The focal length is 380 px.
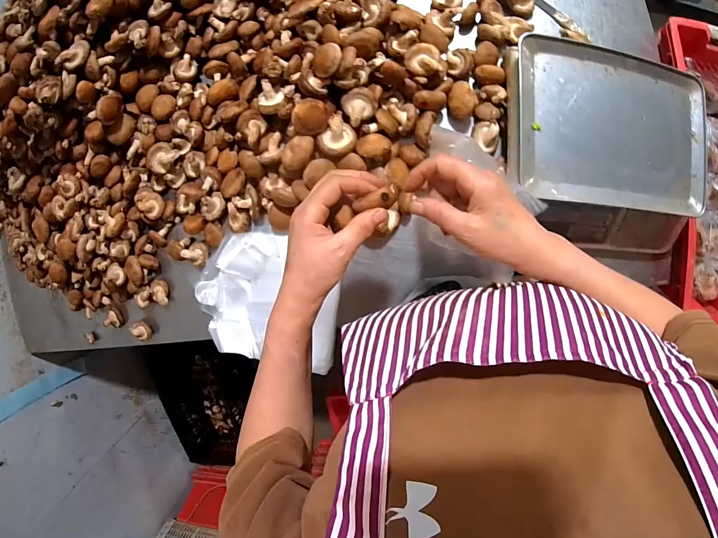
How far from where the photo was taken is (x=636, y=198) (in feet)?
1.365

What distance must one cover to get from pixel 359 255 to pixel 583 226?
36.0 centimetres

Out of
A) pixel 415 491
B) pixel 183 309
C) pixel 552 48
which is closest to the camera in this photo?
pixel 415 491

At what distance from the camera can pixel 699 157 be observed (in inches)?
14.87

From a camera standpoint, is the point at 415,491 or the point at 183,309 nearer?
the point at 415,491

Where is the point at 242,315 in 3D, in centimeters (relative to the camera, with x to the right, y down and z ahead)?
(-20.5, 7.8, 62.8)

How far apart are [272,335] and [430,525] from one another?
0.237 meters

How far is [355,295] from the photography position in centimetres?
63.5

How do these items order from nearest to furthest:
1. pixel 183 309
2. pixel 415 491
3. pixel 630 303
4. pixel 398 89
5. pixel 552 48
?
pixel 415 491 < pixel 630 303 < pixel 552 48 < pixel 398 89 < pixel 183 309

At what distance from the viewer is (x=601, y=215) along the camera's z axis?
47.3 centimetres

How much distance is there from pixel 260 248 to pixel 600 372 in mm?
536

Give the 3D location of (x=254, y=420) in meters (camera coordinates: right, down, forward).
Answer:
(-0.114, 0.154, 0.357)

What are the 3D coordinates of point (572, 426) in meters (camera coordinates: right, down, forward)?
(0.119, 0.090, 0.174)

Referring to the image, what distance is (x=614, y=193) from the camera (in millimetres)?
423

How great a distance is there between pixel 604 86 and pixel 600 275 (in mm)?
315

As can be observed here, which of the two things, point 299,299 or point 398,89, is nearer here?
point 299,299

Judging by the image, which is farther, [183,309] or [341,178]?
[183,309]

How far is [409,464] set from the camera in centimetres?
20.2

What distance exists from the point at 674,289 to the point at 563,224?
0.308 meters

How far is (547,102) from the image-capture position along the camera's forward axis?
419 millimetres

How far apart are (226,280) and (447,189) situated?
17.99 inches

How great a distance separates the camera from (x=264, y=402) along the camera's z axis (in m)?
0.355

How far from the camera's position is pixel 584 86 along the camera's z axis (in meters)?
0.406
